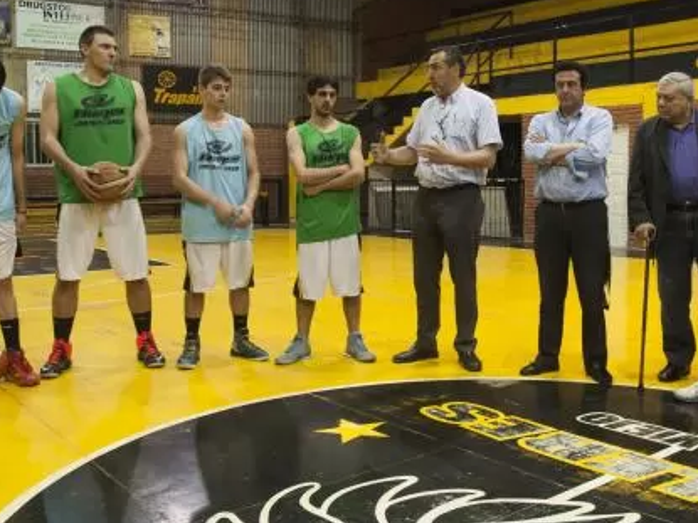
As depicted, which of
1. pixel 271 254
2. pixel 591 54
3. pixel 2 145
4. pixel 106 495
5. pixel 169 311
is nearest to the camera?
pixel 106 495

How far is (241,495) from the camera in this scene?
10.6ft

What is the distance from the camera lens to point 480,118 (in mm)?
5142

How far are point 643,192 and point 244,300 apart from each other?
264 centimetres

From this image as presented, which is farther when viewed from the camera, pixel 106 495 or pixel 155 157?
pixel 155 157

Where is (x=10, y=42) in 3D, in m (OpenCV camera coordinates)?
(-7.09, -4.65, 17.90)

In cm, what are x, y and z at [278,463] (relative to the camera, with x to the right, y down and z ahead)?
(-29, 84, 357)

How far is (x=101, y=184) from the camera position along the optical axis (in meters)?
4.91

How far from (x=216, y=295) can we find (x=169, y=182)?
36.6 ft

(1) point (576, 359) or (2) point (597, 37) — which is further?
(2) point (597, 37)

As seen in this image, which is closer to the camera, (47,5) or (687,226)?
(687,226)

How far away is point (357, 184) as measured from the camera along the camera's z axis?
535 cm

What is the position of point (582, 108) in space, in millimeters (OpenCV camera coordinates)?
(1476, -967, 5069)

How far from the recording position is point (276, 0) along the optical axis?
21.0m

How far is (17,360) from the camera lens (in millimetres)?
4906

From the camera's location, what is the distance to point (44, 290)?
28.0 ft

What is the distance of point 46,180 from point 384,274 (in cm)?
1072

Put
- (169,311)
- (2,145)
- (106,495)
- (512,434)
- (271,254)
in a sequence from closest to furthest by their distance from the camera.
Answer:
1. (106,495)
2. (512,434)
3. (2,145)
4. (169,311)
5. (271,254)

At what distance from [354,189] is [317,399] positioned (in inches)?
59.2

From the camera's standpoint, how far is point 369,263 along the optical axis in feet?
35.5

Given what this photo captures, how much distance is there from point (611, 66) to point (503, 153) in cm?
244

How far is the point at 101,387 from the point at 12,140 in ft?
5.03

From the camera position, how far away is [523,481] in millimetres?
3312
